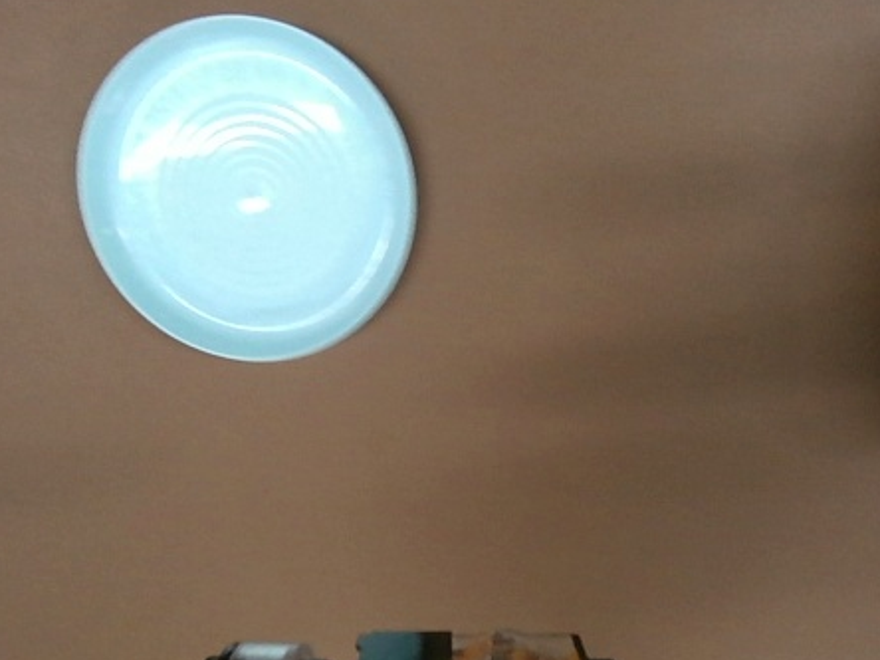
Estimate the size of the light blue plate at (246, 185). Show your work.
Actual span: about 18.5 cm
Edge pixels: (246, 16), (246, 359)
Span in the image = 359 - 16 = 343 px
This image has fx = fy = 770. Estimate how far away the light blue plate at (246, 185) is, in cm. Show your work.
Distance = focal length * actual span / span in the image = 770 * 18.5 / 343 = 41.5 cm
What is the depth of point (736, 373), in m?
0.483
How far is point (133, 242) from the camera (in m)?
0.443
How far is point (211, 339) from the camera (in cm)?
46.0
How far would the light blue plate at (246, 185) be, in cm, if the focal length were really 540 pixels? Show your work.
Distance = focal length * actual span / span in the image = 540 * 18.5 / 343 = 29.1 cm
